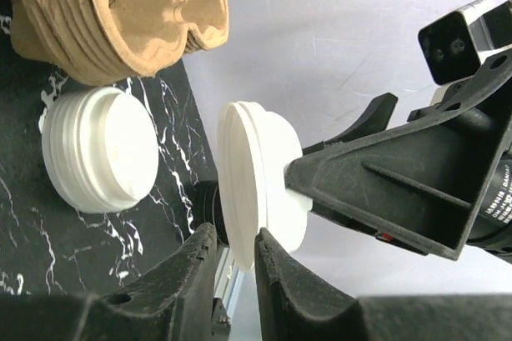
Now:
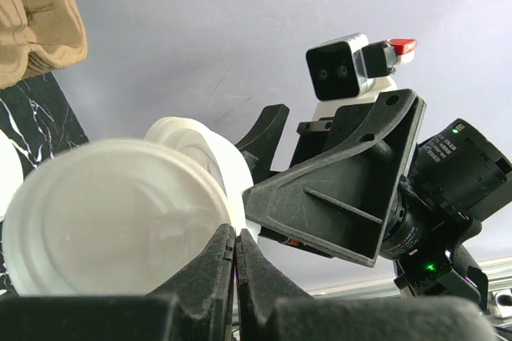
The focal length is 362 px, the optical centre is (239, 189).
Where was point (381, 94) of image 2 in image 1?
moved
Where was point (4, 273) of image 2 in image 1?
[128, 255]
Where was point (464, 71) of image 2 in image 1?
out of view
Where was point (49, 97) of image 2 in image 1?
[176, 79]
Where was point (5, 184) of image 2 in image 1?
[145, 167]
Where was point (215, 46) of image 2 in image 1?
[352, 37]
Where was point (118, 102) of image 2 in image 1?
[237, 89]
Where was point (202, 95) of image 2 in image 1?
[326, 90]
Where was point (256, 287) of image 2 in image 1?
on the gripper
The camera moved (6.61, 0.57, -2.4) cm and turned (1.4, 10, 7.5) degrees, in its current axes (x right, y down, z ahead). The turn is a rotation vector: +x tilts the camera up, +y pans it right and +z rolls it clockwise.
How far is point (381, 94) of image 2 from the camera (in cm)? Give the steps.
Match in image 1: it moved, so can't triangulate
Estimated depth ~ 21.0 cm
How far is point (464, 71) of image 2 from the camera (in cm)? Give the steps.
Match in image 1: out of view, so can't triangulate
Estimated depth ~ 49.1 cm
